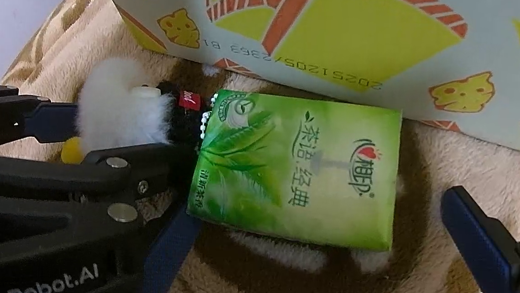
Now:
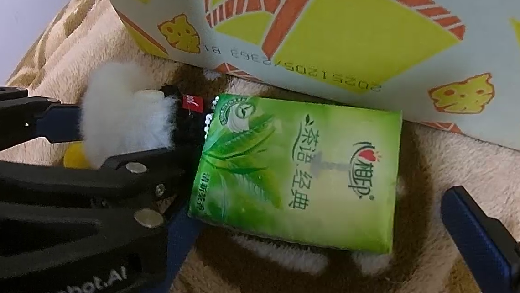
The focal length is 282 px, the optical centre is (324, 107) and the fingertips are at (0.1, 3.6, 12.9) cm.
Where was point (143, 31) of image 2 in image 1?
[142, 26]
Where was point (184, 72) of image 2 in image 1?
[183, 68]
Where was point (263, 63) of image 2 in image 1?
[263, 59]
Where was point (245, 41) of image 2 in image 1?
[245, 37]
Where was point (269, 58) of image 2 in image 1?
[269, 54]
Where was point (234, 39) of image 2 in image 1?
[234, 34]
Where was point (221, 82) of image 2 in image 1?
[220, 78]
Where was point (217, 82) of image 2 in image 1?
[216, 78]
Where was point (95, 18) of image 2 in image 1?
[93, 12]
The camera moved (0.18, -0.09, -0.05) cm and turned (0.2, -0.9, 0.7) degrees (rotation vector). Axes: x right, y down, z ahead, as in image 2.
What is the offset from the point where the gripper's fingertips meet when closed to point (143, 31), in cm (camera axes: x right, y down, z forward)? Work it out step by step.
In image 1: (142, 26)
Lens distortion: too large to triangulate
Depth by eye ≈ 12.5 cm
Right of the camera ≈ -9.7 cm
Down from the camera ≈ -4.1 cm
From the fingertips = (right, down, depth) − fingertips = (-9.7, -4.1, 12.5) − (0.1, 3.6, 12.9) = (-9.8, -7.7, -0.4) cm
Between the fingers? no
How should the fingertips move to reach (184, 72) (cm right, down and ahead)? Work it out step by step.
In image 1: (183, 68)
Lens distortion: too large to triangulate
Depth by eye ≈ 14.2 cm
Right of the camera ≈ -7.7 cm
Down from the camera ≈ -1.9 cm
From the fingertips = (right, down, depth) − fingertips = (-7.7, -1.9, 14.2) − (0.1, 3.6, 12.9) = (-7.8, -5.5, 1.3) cm
Between the fingers? no
